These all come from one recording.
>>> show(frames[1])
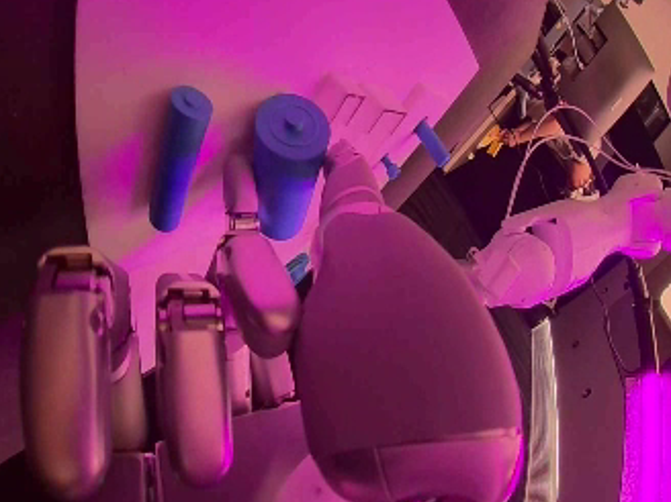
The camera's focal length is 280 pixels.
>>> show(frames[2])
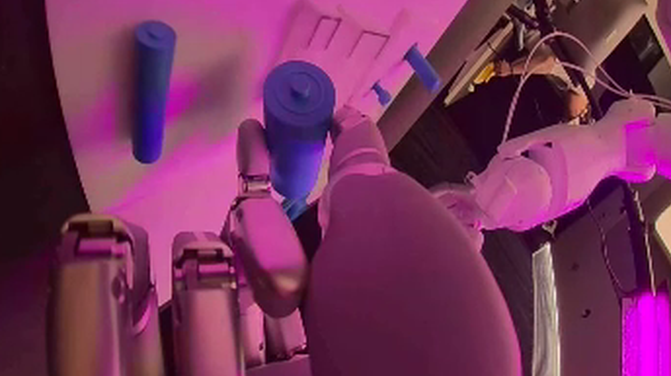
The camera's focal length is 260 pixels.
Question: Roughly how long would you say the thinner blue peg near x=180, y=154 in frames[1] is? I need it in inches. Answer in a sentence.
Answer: I make the thinner blue peg near x=180, y=154 in frames[1] about 2.0 inches.

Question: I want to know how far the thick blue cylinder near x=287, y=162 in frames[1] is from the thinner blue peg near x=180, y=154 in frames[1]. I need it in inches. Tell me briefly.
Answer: About 1.6 inches.

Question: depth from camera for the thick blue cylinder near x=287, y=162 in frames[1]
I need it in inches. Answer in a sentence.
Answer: The camera is 4.2 inches from the thick blue cylinder near x=287, y=162 in frames[1].

